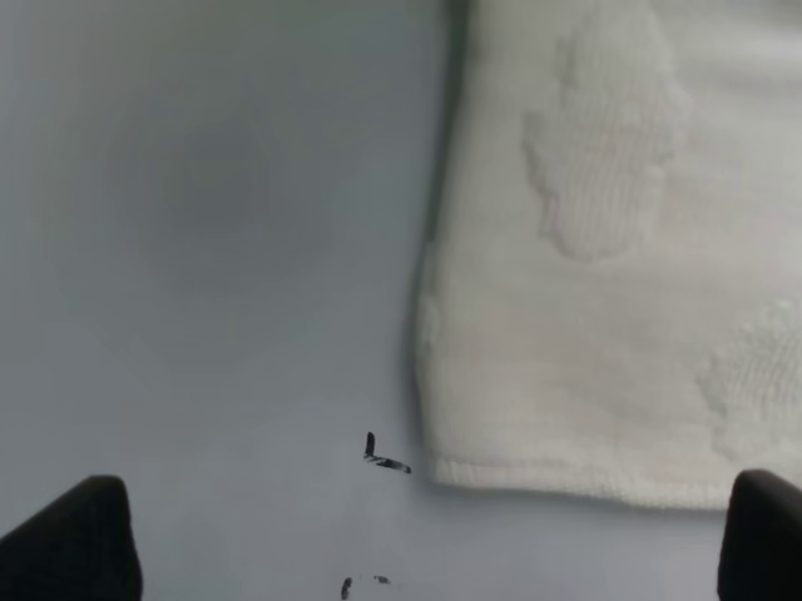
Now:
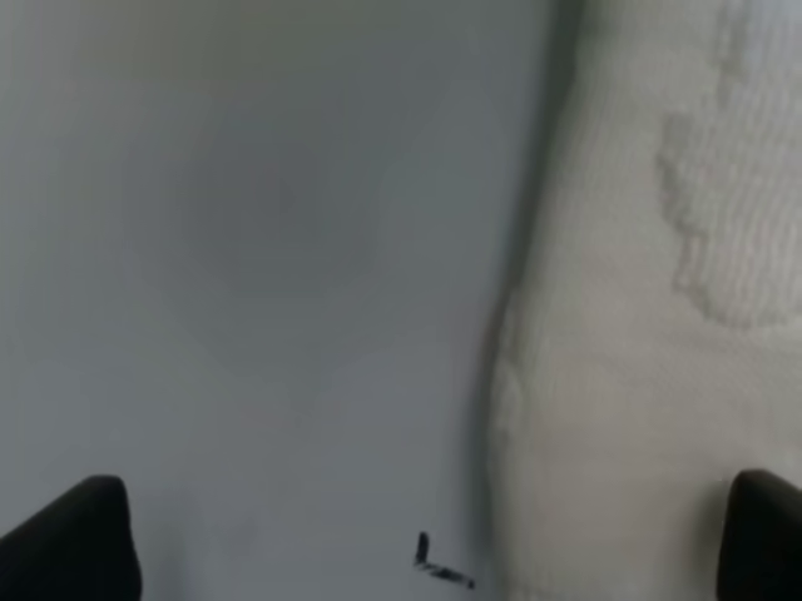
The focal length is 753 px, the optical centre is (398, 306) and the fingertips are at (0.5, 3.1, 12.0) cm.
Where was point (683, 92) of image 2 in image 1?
[536, 96]
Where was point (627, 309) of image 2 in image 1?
[508, 250]
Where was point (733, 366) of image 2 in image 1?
[583, 287]
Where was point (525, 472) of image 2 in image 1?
[443, 372]
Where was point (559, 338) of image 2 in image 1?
[463, 273]
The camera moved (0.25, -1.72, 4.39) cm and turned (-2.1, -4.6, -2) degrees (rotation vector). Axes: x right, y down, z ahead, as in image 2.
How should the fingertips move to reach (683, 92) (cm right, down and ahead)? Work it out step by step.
Match in image 1: (536, 96)
Lens distortion: small
Corrected for the turn = (536, 96) rotated by (2.1, 4.6, 2) degrees = (609, 68)
Parallax in x = 609 − 683 = -74 px
Pixels from centre = 609 − 398 = 211 px
Depth = (focal length × move right − pixels from centre × move ahead) ÷ parallax = (753 × 0.25 − 211 × 4.39) ÷ (-74) = (188.25 − 926.29) ÷ (-74) = -738.04 ÷ (-74) = 10.0 cm
Right of the camera = (x − centre x) × depth ÷ focal length = (683 − 398) × 10.0 ÷ 753 = 3.8 cm
Down from the camera = (y − centre y) × depth ÷ focal length = (92 − 306) × 10.0 ÷ 753 = -2.8 cm
From the fingertips = (right, down, depth) − fingertips = (3.8, -2.8, 10.0) − (0.5, 3.1, 12.0) = (3.3, -5.9, -2.0) cm
If I closed now, would that point be between the fingertips? no
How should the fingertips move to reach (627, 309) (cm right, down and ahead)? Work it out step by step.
Match in image 1: (508, 250)
Lens distortion: small
Corrected for the turn = (508, 250) rotated by (2.1, 4.6, 2) degrees = (574, 226)
Parallax in y = 226 − 309 = -83 px
Pixels from centre = 226 − 306 = -80 px
Depth = (focal length × move down − pixels from centre × move ahead) ÷ parallax = (753 × (-1.72) − (-80) × 4.39) ÷ (-83) = (-1295.16 − (-351.2)) ÷ (-83) = -943.96 ÷ (-83) = 11.4 cm
Right of the camera = (x − centre x) × depth ÷ focal length = (627 − 398) × 11.4 ÷ 753 = 3.5 cm
Down from the camera = (y − centre y) × depth ÷ focal length = (309 − 306) × 11.4 ÷ 753 = 0.0 cm
From the fingertips = (right, down, depth) − fingertips = (3.5, 0.0, 11.4) − (0.5, 3.1, 12.0) = (3.0, -3.1, -0.6) cm
If I closed now, would that point be between the fingertips? no
